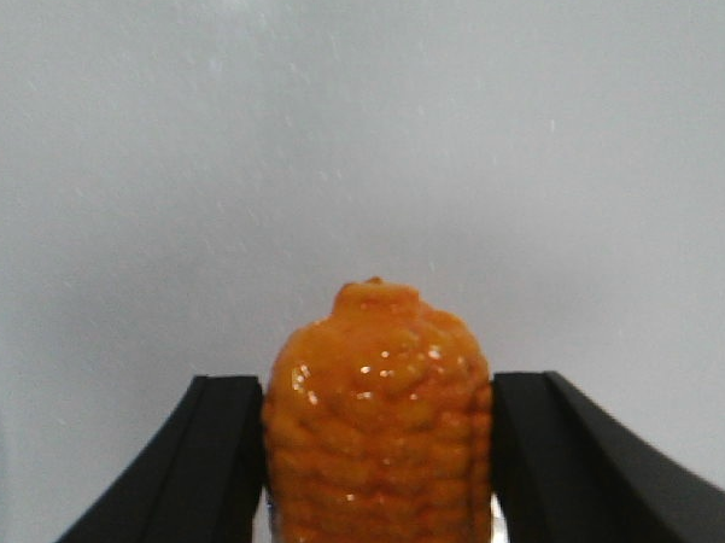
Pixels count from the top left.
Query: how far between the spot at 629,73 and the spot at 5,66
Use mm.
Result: 185
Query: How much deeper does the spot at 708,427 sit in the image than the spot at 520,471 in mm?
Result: 81
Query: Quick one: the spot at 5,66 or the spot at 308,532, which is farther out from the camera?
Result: spot at 5,66
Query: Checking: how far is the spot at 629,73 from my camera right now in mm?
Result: 177
